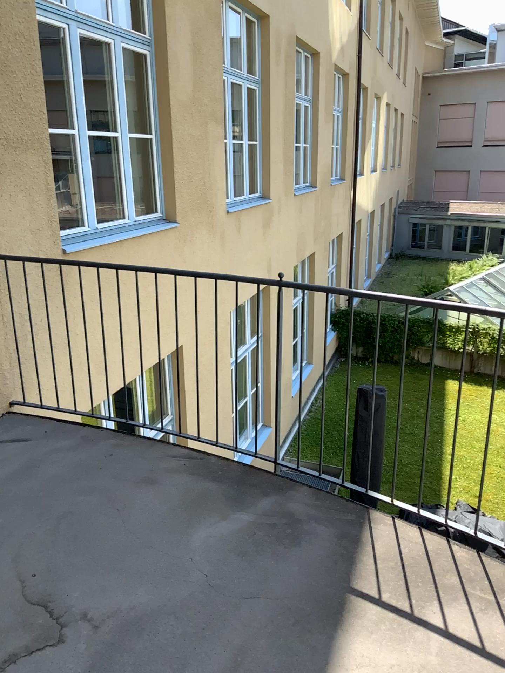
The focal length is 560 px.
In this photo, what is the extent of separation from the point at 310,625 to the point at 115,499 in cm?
115

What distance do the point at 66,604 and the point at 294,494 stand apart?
113cm

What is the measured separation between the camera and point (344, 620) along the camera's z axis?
6.49ft

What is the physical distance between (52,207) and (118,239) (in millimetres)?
889

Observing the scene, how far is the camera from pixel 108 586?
7.08ft

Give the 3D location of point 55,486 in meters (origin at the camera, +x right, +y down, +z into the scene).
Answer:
(-0.98, 0.78, 2.80)

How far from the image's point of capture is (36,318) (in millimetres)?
3889

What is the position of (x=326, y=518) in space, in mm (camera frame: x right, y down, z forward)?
(339, 856, 2541)

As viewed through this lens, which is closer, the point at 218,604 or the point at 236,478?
the point at 218,604

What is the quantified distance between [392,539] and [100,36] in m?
4.10

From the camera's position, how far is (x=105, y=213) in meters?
4.61

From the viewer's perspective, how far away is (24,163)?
11.7 ft

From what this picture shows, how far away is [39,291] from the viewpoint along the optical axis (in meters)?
3.88

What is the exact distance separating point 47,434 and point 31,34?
2.49m

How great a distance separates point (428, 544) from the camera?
7.72ft

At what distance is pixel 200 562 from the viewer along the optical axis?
2.27m

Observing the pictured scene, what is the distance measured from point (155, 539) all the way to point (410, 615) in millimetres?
1071

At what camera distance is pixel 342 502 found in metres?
2.65

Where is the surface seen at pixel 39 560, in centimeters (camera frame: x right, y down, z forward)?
(-87, 95, 230)
